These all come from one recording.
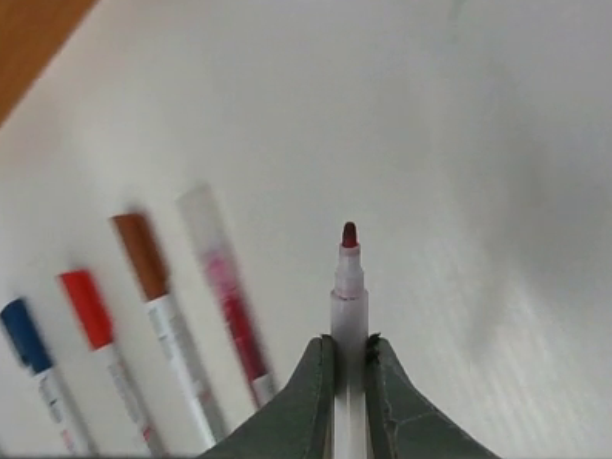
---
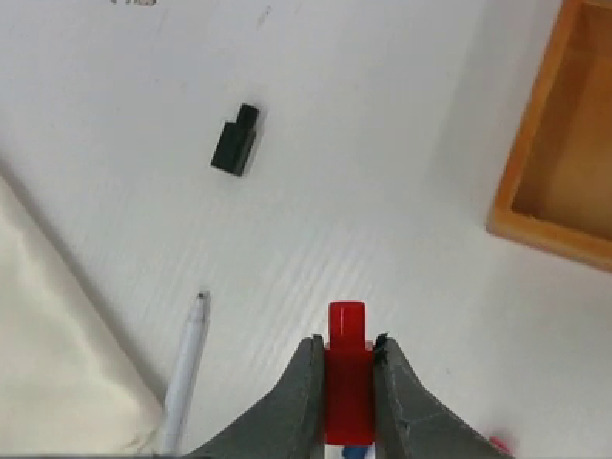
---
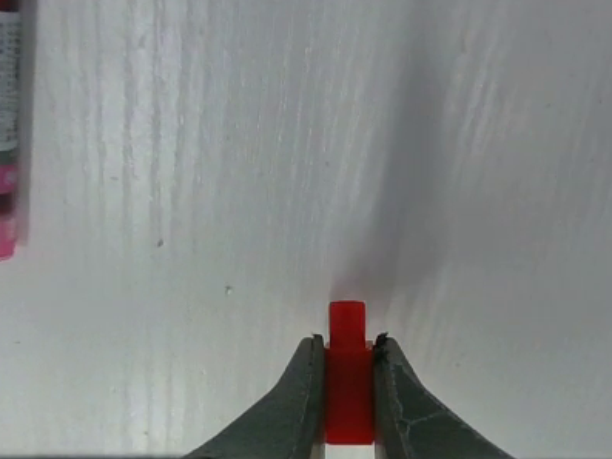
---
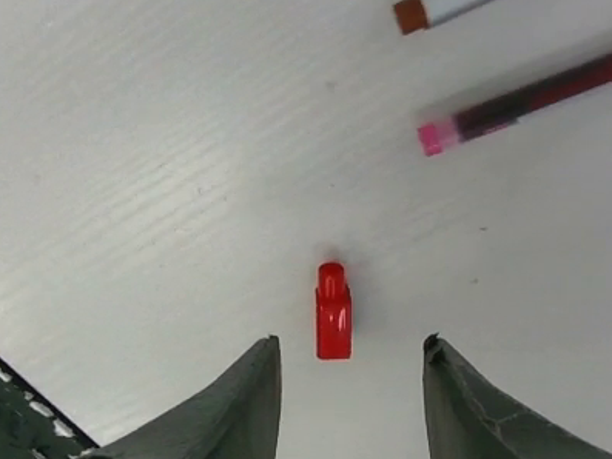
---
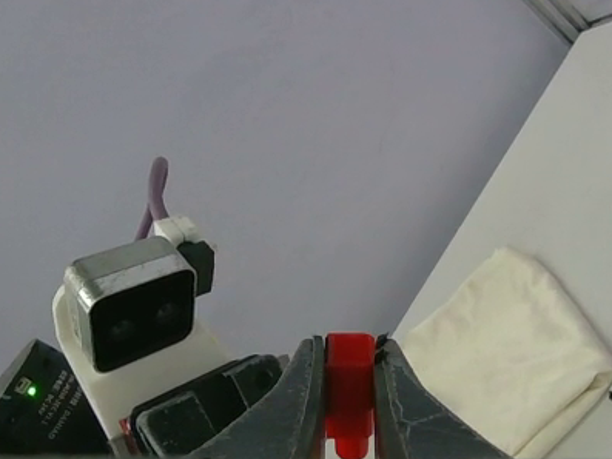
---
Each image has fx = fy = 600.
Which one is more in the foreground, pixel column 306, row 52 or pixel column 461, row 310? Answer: Pixel column 461, row 310.
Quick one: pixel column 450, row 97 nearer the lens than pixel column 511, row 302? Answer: Nope.
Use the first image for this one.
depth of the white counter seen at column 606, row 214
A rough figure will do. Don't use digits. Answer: One hundred eighty-one millimetres.
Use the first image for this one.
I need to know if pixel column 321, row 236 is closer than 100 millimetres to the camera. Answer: Nope.
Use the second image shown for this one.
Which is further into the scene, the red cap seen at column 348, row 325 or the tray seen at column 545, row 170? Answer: The tray.
